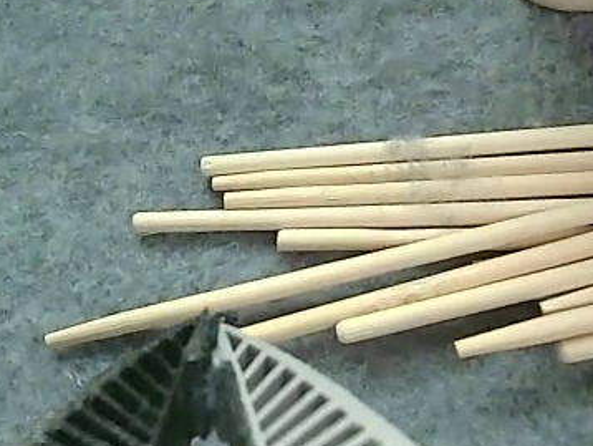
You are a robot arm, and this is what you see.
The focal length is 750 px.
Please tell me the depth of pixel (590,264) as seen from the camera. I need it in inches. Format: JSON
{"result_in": 6.7}
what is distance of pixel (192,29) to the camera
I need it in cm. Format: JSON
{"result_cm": 22.9}
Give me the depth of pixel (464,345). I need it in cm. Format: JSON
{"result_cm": 16.5}
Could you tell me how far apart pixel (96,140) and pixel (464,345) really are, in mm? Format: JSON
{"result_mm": 120}
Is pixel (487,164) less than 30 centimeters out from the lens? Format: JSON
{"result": true}
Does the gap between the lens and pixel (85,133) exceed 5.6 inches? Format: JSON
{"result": true}
